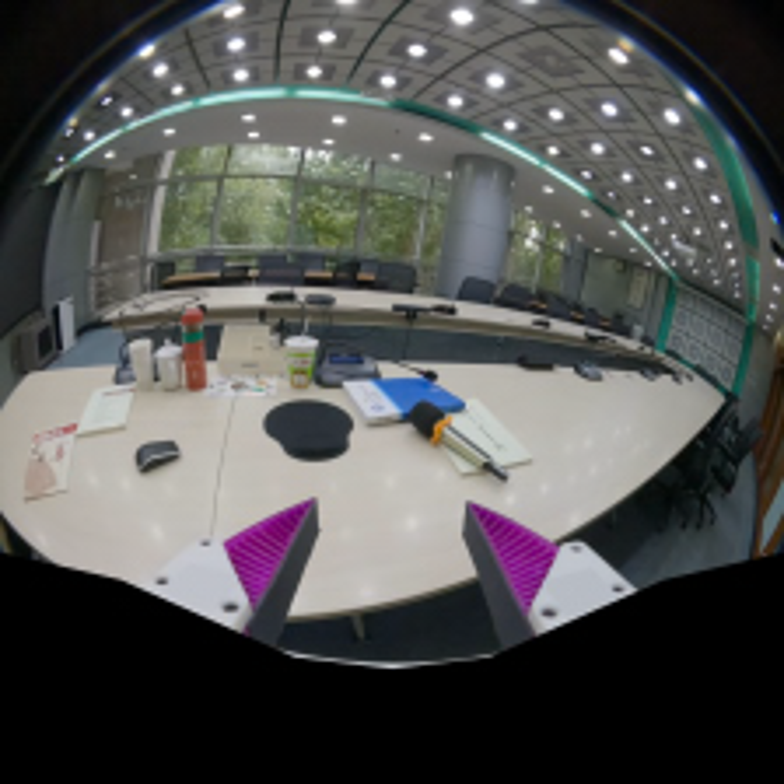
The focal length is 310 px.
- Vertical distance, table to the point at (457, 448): 0.9 inches
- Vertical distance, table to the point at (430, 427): 1.8 inches
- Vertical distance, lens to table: 15.6 inches
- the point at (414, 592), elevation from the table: 0.0 inches
